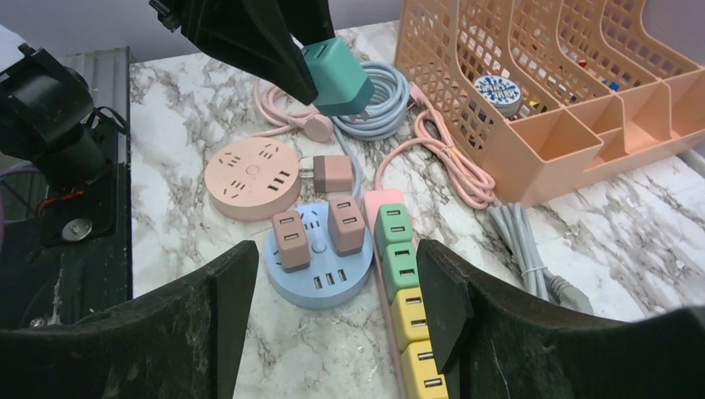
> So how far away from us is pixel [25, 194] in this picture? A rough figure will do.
16 inches
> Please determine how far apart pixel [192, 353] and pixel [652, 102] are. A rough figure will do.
23 inches
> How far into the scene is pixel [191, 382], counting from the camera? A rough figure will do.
3 inches
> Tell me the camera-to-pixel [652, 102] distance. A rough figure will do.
18 inches
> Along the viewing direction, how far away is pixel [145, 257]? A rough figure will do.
15 inches
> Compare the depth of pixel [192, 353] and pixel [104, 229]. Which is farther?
pixel [104, 229]
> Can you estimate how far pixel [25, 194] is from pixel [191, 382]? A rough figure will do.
19 inches
